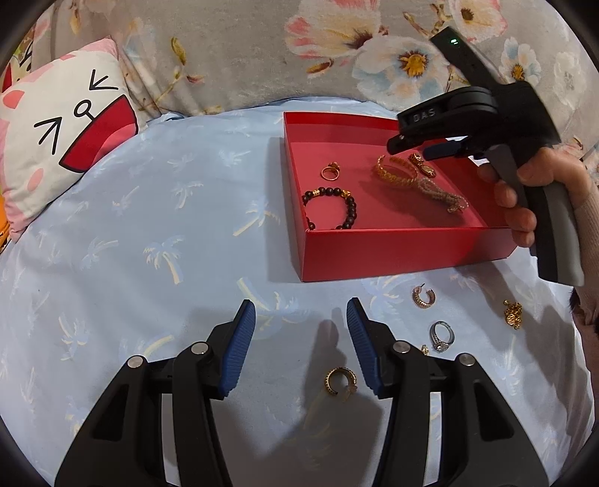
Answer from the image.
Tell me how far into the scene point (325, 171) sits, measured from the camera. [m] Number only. 0.260
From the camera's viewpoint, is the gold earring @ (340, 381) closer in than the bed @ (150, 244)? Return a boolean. True
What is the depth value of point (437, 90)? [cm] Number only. 36.6
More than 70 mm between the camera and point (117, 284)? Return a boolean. True
